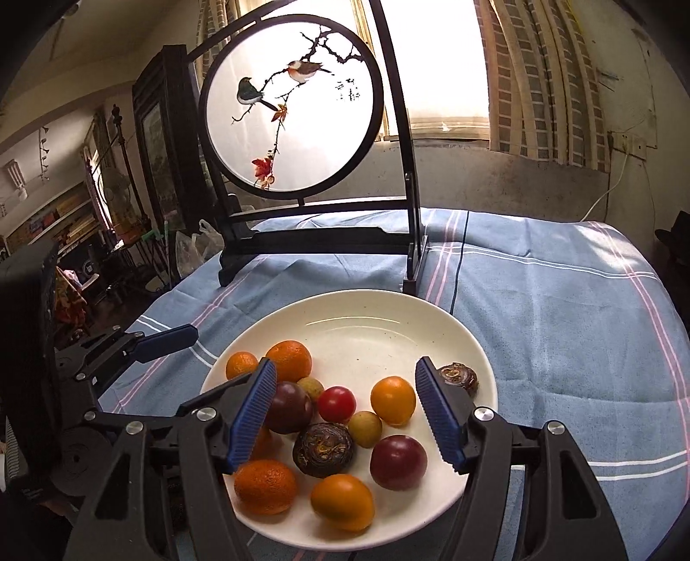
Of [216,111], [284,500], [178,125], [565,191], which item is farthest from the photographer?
[178,125]

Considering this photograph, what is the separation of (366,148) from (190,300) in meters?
0.387

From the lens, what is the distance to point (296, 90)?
0.282 meters

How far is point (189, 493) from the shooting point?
41 mm

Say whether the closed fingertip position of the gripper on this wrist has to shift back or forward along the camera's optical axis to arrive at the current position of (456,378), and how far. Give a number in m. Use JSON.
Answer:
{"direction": "forward", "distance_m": 0.055}

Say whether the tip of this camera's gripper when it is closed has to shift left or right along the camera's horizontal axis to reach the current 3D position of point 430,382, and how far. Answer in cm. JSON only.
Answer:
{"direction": "right", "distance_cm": 3.2}

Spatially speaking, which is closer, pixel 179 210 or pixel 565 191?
pixel 565 191

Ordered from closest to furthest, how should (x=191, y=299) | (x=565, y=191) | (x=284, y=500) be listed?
(x=284, y=500) < (x=191, y=299) < (x=565, y=191)

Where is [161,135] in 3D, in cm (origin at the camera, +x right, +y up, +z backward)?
(-110.6, 94.4, -108.6)

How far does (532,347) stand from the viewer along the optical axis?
0.223m

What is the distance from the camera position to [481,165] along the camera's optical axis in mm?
802

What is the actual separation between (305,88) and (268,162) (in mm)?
130

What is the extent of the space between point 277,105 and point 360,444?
16.29 inches

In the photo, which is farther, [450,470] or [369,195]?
[369,195]

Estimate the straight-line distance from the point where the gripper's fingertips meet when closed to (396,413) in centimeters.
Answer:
7.8

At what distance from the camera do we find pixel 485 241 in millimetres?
404

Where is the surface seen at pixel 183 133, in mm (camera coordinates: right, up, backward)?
(-923, 904, -1086)

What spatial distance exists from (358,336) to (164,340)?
189 millimetres

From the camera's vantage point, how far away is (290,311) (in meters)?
0.299

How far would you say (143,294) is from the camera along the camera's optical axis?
6.997 feet

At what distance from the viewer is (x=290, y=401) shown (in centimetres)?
17.3

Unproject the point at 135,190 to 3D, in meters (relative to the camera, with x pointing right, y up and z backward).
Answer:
(-1.681, 0.822, -1.487)

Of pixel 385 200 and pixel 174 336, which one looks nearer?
pixel 174 336

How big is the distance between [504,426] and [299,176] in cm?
38.6

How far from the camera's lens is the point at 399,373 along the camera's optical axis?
23.2 cm

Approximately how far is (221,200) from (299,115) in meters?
0.224

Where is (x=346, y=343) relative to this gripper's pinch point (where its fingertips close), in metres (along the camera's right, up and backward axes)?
(-0.001, -0.016, -0.146)
